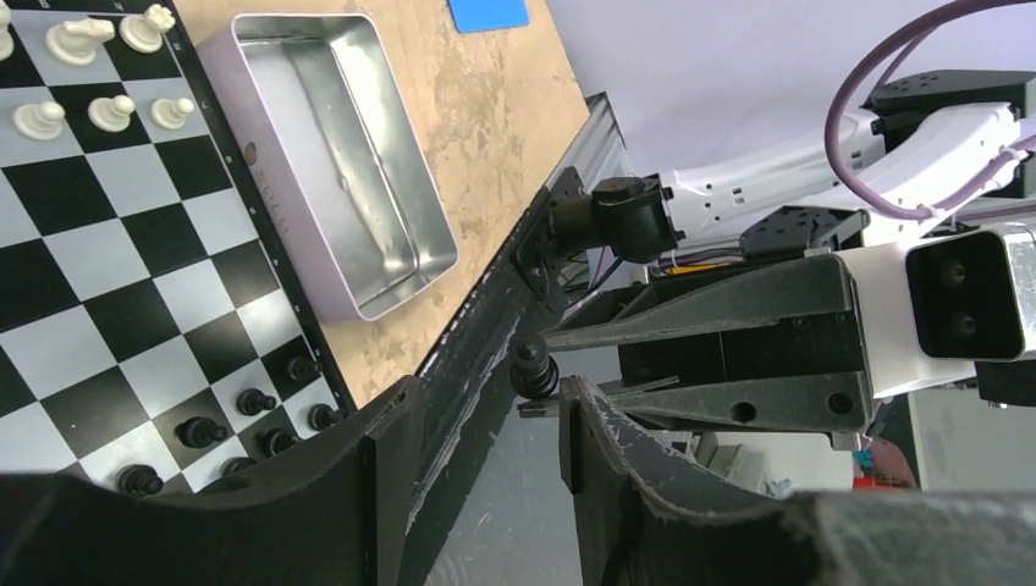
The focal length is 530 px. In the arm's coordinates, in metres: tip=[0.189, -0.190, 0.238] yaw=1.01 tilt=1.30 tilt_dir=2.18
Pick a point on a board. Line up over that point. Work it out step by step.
Board: pixel (156, 314)
Spot straight below the gripper: (171, 408)
Offset right in the image ~ -0.015 m
Offset up in the image ~ 0.046 m
Image right, in the arm's axes = (cos(yaw), sin(yaw)) = (cos(1.01), sin(1.01)) = (0.532, 0.847)
Image up, in the arm's axes = (-sin(yaw), cos(yaw)) = (-0.847, 0.532)
Move = offset right * image right + offset up * image up = -0.015 * (0.532, 0.847) + 0.046 * (-0.847, 0.532) = (-0.047, 0.012) m
Goal = tip + move = (0.189, -0.190) + (-0.047, 0.012) = (0.142, -0.178) m
Length of the move = sqrt((-0.047)**2 + 0.012**2) = 0.049 m
Already lined up (within 0.02 m)? 0.049 >= 0.02, so no
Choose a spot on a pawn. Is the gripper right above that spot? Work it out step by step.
Pawn: pixel (170, 110)
Spot straight below the gripper: (171, 408)
Offset right in the image ~ -0.031 m
Offset up in the image ~ 0.152 m
Image right, in the arm's axes = (cos(yaw), sin(yaw)) = (cos(1.01), sin(1.01)) = (0.532, 0.847)
Image up, in the arm's axes = (-sin(yaw), cos(yaw)) = (-0.847, 0.532)
Move = offset right * image right + offset up * image up = -0.031 * (0.532, 0.847) + 0.152 * (-0.847, 0.532) = (-0.145, 0.055) m
Goal = tip + move = (0.189, -0.190) + (-0.145, 0.055) = (0.044, -0.135) m
Length of the move = sqrt((-0.145)**2 + 0.055**2) = 0.155 m
Lined up (within 0.02 m)? 0.155 >= 0.02, so no
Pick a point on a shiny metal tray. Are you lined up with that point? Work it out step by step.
Shiny metal tray: pixel (314, 55)
Spot straight below the gripper: (171, 408)
Offset right in the image ~ 0.054 m
Offset up in the image ~ 0.252 m
Image right, in the arm's axes = (cos(yaw), sin(yaw)) = (cos(1.01), sin(1.01)) = (0.532, 0.847)
Image up, in the arm's axes = (-sin(yaw), cos(yaw)) = (-0.847, 0.532)
Move = offset right * image right + offset up * image up = 0.054 * (0.532, 0.847) + 0.252 * (-0.847, 0.532) = (-0.185, 0.180) m
Goal = tip + move = (0.189, -0.190) + (-0.185, 0.180) = (0.004, -0.010) m
Length of the move = sqrt((-0.185)**2 + 0.180**2) = 0.258 m
Lined up (within 0.02 m)? 0.258 >= 0.02, so no
